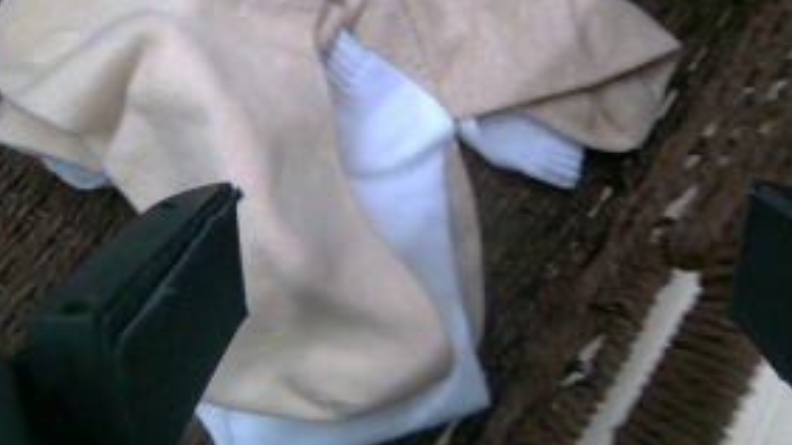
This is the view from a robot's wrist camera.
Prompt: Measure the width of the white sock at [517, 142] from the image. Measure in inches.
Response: 0.7 inches

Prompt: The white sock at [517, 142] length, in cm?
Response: 4.7 centimeters

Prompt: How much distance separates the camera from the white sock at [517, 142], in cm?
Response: 22.0 centimeters

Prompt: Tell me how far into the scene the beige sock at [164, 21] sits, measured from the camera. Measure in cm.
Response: 16.4 centimeters

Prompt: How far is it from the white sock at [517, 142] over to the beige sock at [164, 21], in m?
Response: 0.121 meters

